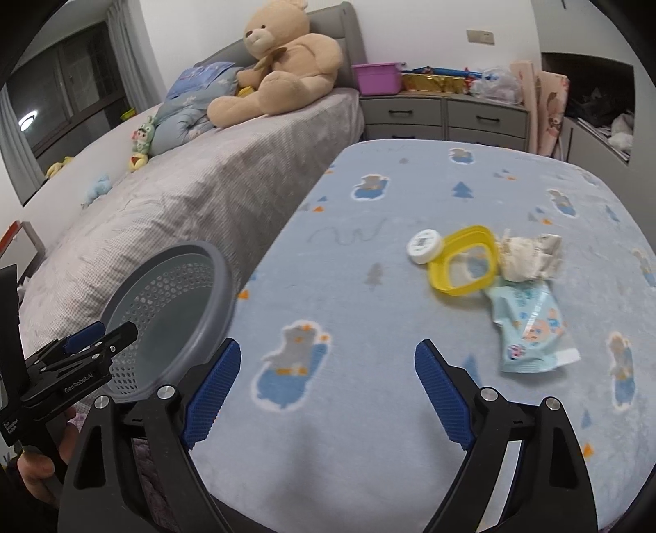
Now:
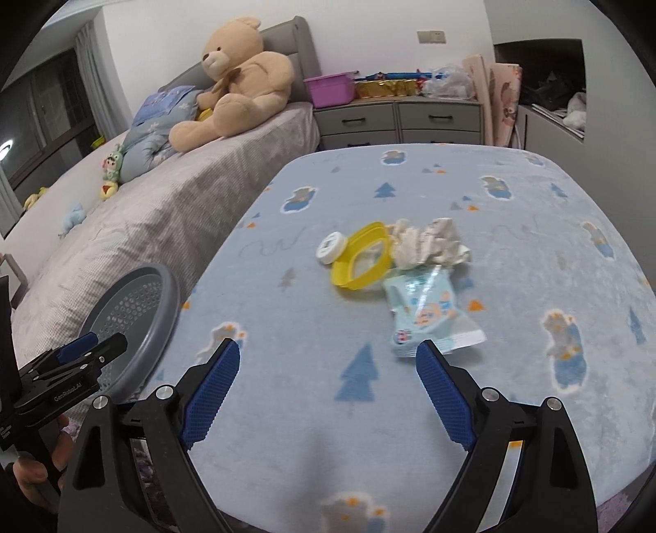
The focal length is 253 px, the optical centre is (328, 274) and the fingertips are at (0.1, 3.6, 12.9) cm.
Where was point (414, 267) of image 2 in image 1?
[524, 280]
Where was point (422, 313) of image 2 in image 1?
[531, 329]
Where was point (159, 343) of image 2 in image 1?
[213, 338]
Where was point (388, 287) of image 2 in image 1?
[495, 297]
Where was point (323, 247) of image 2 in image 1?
[417, 244]
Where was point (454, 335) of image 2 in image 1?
[557, 353]
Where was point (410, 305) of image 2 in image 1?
[519, 319]
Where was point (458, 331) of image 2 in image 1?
[560, 349]
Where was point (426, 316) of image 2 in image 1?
[534, 332]
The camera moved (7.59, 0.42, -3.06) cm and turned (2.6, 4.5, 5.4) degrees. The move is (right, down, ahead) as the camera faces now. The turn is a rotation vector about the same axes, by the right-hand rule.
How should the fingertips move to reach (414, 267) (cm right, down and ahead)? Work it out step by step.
In image 1: (524, 280)
Lens distortion: too large to triangulate
Estimated depth ≈ 20.8 cm
Right of the camera ≈ 7.4 cm
Down from the camera ≈ -0.6 cm
From the fingertips = (right, down, depth) − fingertips = (7.4, -0.6, 20.8) − (0.1, 3.6, 12.9) = (7.3, -4.2, 7.9) cm
Between the fingers? no
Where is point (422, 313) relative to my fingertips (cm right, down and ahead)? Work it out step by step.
In image 1: (531, 329)
Lens distortion: too large to triangulate
Estimated depth ≈ 18.8 cm
Right of the camera ≈ 7.5 cm
Down from the camera ≈ 3.1 cm
From the fingertips = (right, down, depth) − fingertips = (7.5, 3.1, 18.8) − (0.1, 3.6, 12.9) = (7.4, -0.5, 5.9) cm
Between the fingers? no
